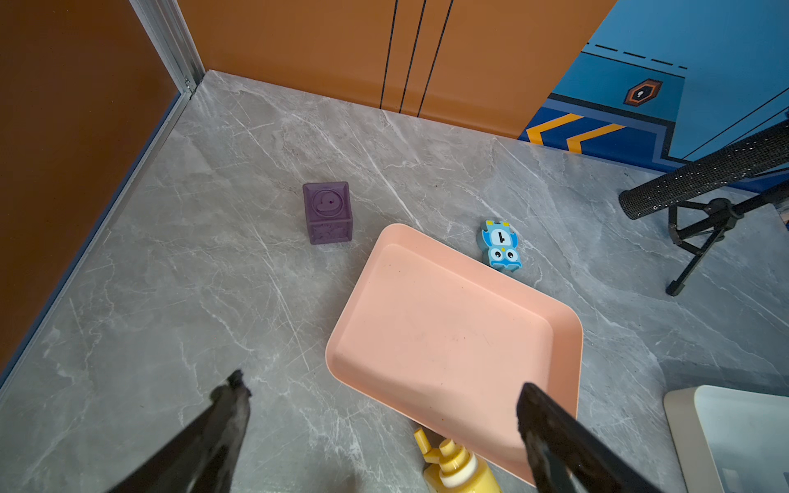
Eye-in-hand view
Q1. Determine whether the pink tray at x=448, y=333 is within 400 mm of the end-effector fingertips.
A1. yes

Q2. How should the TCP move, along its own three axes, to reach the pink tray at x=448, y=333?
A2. right by 77 mm, then down by 162 mm, then forward by 197 mm

